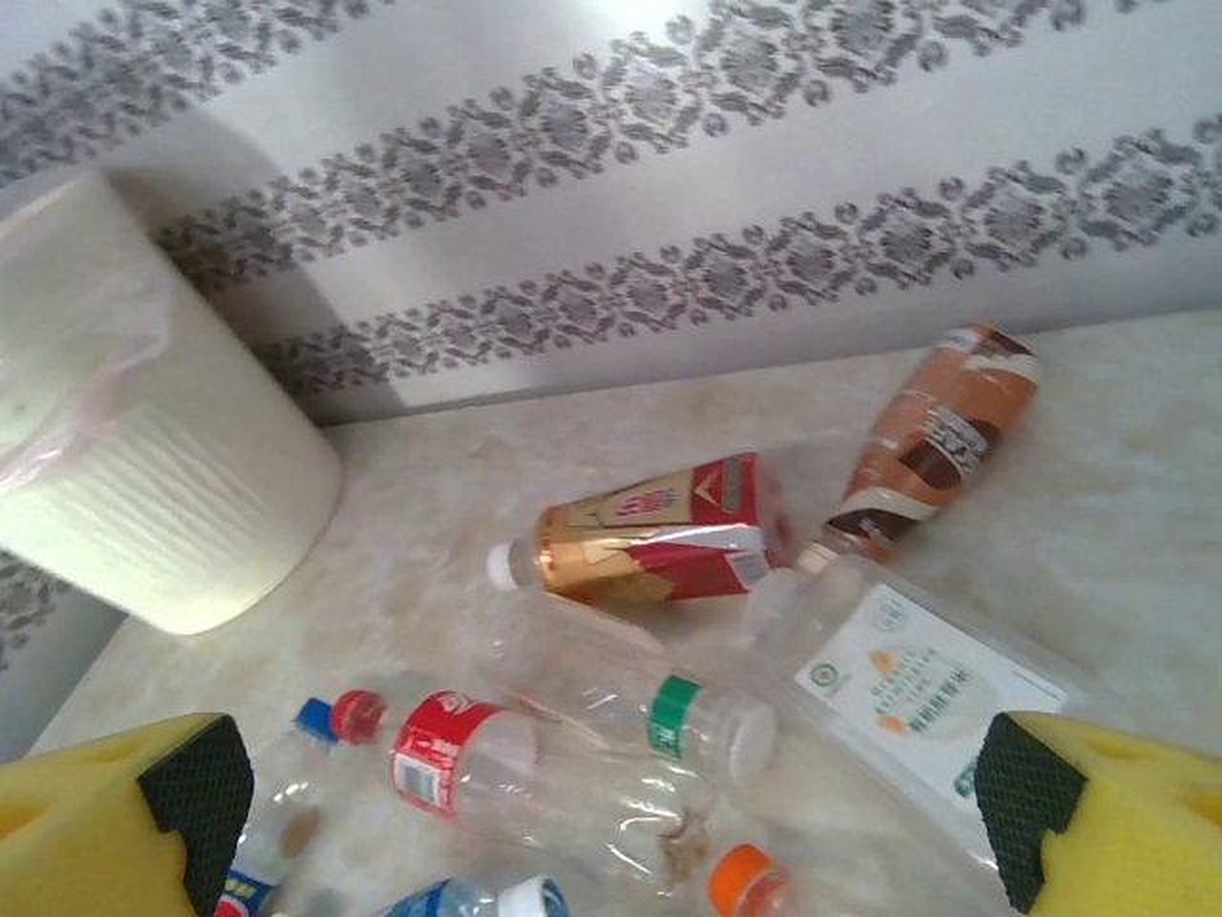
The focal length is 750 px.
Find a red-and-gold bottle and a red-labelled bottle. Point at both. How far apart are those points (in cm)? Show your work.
Red-and-gold bottle: at (650, 535), depth ≈ 40.5 cm
Red-labelled bottle: at (516, 765), depth ≈ 37.2 cm
Offset across the image ≈ 13.0 cm
Depth offset = 40.5 - 37.2 = 3.3 cm
Total distance = √(offset across the image² + depth offset²) = √(13.0² + 3.3²) = 13.4 cm
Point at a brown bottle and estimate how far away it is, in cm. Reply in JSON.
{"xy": [936, 440], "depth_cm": 38.0}
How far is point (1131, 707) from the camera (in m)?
0.310
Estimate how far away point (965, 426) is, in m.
0.381
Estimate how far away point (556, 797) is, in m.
0.379
